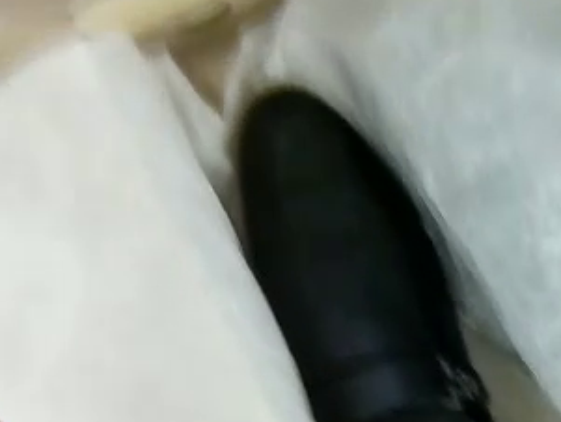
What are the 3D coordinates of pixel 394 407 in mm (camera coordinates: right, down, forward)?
(44, 76, 250)

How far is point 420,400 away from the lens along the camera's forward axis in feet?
0.822

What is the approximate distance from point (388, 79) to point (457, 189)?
0.168ft

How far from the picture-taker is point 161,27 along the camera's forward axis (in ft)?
0.941

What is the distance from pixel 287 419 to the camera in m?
0.248

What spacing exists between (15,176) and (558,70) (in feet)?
0.731

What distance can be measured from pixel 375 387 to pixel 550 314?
79 mm

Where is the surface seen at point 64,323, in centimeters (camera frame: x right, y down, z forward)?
(-9.0, 4.4, 26.6)

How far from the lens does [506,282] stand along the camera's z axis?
261 millimetres

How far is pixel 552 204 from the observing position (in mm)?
256

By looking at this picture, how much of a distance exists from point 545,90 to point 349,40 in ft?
0.265

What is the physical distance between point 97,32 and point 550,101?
0.180 metres

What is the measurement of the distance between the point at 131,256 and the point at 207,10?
11.5 cm

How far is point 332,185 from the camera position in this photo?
0.881 ft

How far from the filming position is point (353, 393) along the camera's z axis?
0.835 feet

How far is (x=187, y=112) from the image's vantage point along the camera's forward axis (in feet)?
0.937

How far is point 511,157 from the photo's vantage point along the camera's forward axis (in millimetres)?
258

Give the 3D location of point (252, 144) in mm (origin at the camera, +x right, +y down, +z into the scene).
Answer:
(-12, -28, 279)
